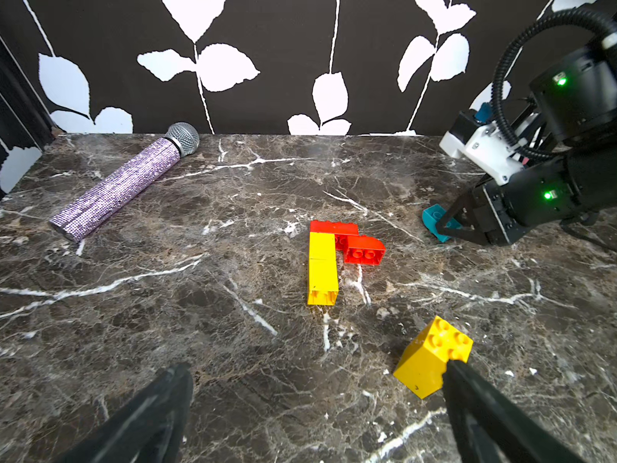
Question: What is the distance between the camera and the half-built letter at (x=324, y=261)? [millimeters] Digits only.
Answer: 302

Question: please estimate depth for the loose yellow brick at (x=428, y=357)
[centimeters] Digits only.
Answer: 20.7

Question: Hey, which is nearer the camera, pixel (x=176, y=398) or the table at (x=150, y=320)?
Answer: pixel (x=176, y=398)

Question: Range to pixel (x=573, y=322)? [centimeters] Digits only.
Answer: 31.4

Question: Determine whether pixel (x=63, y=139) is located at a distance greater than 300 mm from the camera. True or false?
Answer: true

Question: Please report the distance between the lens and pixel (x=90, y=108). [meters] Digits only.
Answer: 0.478

